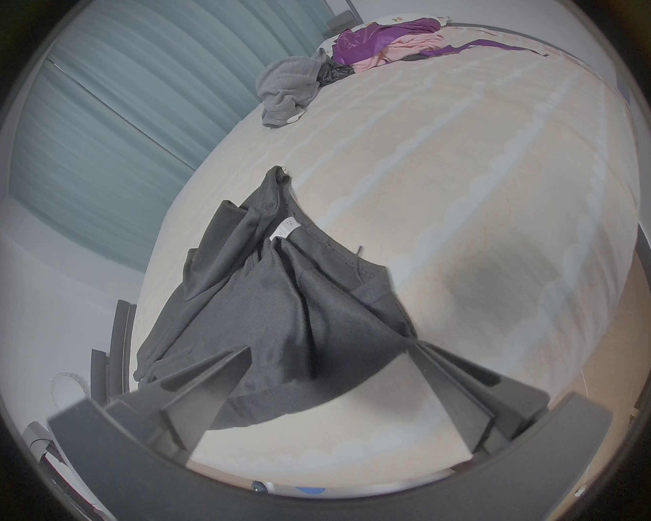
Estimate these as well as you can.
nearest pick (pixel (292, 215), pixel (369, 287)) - Pixel (369, 287)
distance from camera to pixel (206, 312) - 0.185 m
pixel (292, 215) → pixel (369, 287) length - 0.105 m
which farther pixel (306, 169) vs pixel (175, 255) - Pixel (175, 255)
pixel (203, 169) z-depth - 0.723 m
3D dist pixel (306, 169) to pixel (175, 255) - 0.431 m
